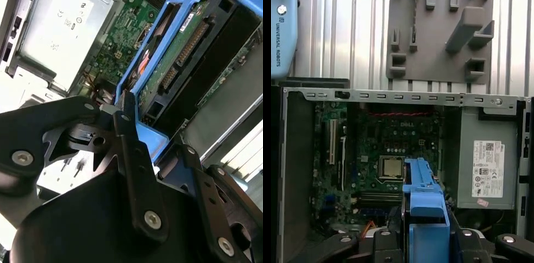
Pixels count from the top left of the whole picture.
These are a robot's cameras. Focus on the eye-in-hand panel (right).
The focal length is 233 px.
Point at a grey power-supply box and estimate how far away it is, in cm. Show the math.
Location: (486, 160)
Endpoints: (484, 208), (487, 114)
Apparent span = √((487 − 484)² + (208 − 114)²) = 94 px
Actual span ≈ 12.8 cm
Distance = focal length × actual span / apparent span = 233 × 12.8 / 94 = 31.7 cm
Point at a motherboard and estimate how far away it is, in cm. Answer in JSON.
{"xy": [387, 152], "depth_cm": 45.2}
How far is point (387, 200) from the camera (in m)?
0.448
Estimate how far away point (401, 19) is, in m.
0.456
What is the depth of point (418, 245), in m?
0.123
